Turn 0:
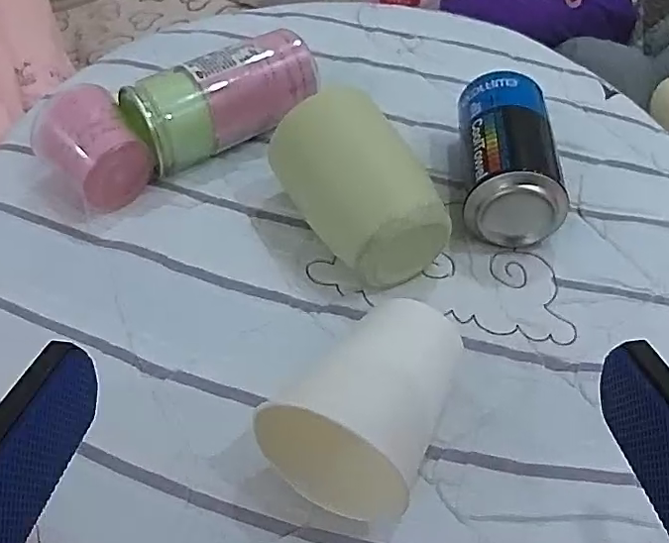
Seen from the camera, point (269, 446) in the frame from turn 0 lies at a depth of 10.1 in.
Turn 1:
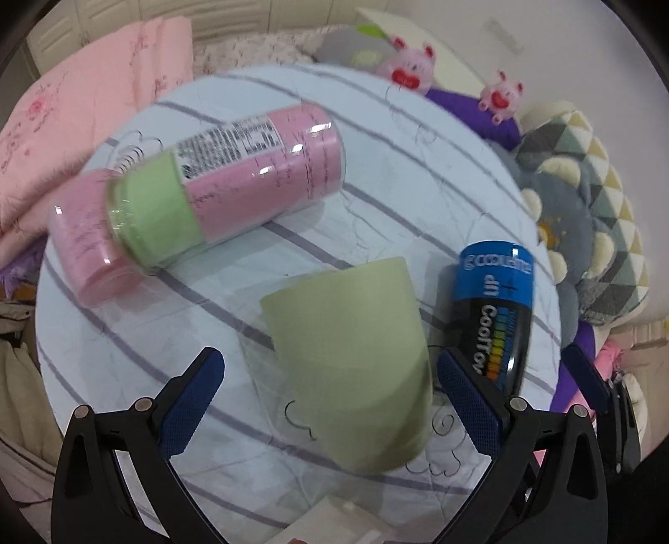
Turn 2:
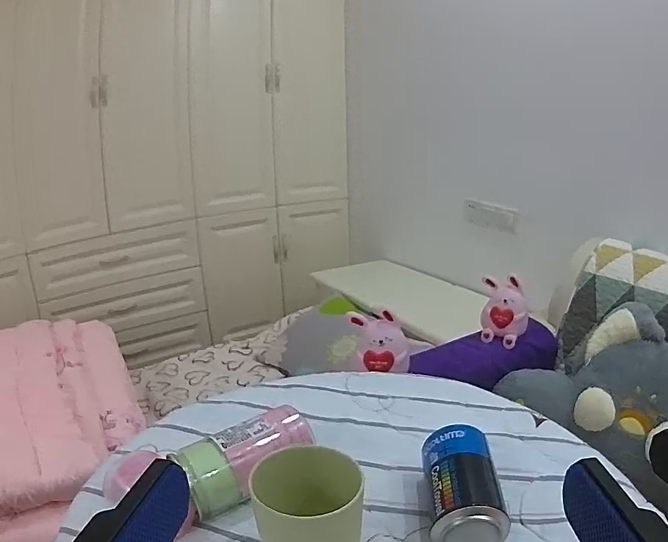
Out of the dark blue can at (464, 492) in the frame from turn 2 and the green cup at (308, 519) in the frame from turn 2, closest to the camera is the green cup.
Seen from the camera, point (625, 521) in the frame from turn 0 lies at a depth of 9.9 in.
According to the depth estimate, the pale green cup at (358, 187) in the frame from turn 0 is 12.8 in from the camera.
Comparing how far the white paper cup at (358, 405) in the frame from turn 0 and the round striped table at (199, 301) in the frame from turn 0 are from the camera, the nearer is the white paper cup.
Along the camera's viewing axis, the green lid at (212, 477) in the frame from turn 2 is 13.6 in out.
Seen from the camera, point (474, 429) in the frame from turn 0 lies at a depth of 11.6 in.
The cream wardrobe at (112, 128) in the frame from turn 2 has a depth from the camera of 66.9 in.
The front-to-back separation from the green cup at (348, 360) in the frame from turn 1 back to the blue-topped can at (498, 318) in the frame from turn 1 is 1.3 in.
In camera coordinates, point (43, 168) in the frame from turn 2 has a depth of 62.2 in.
